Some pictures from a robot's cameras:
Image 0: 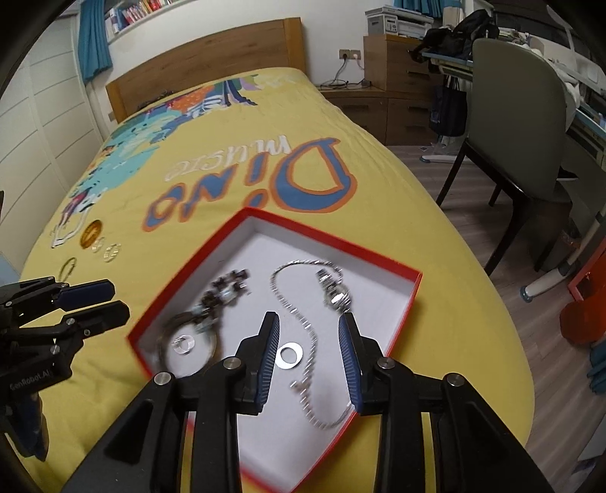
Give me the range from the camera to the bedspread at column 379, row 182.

33.8 cm

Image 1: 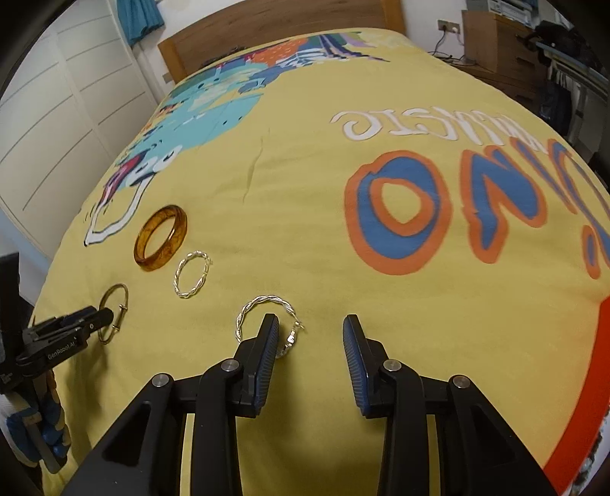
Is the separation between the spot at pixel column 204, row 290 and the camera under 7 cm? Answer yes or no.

no

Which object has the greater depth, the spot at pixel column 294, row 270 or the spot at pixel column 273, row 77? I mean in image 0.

the spot at pixel column 273, row 77

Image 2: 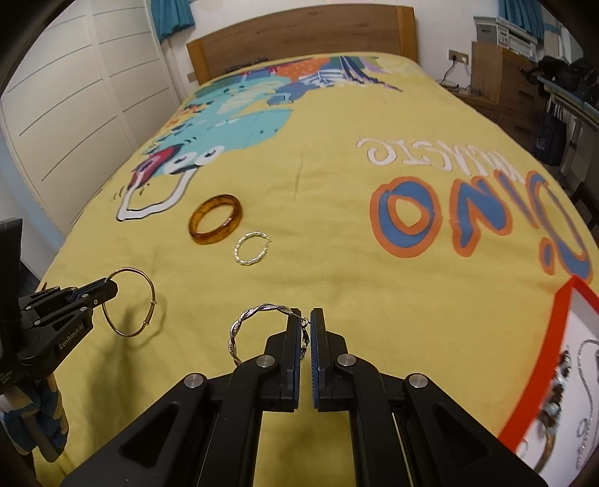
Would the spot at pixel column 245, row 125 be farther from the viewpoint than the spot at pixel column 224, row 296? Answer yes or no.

yes

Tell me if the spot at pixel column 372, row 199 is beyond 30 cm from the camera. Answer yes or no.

no

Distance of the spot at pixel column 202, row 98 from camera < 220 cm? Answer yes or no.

yes

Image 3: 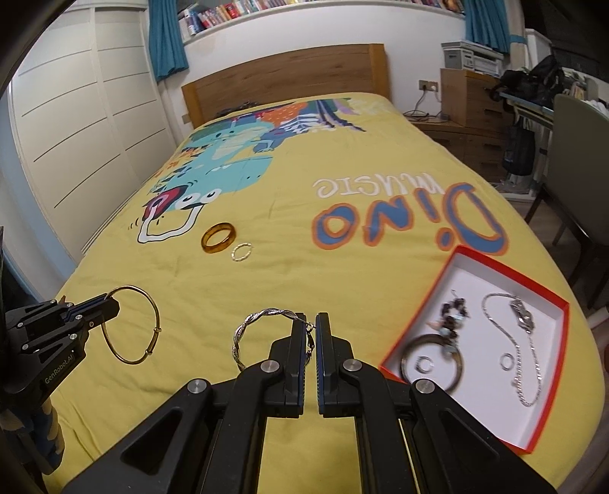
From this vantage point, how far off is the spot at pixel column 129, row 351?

28.2 cm

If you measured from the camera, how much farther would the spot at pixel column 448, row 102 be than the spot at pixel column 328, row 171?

65.9 cm

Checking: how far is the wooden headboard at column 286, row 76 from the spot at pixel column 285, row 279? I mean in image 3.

165.1 cm

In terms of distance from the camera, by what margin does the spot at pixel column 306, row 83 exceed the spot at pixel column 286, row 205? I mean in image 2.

50.0 cm

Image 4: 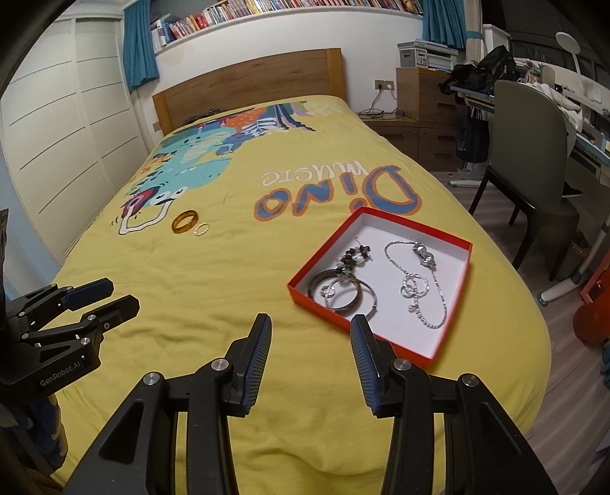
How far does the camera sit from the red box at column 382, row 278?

33.1 cm

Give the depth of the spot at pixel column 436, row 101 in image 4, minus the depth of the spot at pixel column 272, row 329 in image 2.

104.1 cm

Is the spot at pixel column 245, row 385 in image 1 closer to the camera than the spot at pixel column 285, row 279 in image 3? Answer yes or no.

yes

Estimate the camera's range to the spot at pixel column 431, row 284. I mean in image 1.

12.3 cm

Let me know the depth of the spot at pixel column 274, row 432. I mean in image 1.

9.6 cm

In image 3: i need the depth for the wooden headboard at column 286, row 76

129.4 cm

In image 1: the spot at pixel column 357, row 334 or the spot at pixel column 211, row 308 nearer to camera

the spot at pixel column 357, row 334

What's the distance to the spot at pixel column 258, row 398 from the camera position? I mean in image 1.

6.8 cm

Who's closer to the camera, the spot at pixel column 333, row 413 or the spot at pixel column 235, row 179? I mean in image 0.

the spot at pixel column 333, row 413

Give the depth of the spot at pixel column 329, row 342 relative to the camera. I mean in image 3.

9.4 cm

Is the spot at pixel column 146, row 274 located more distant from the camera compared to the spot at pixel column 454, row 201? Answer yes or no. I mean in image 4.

no

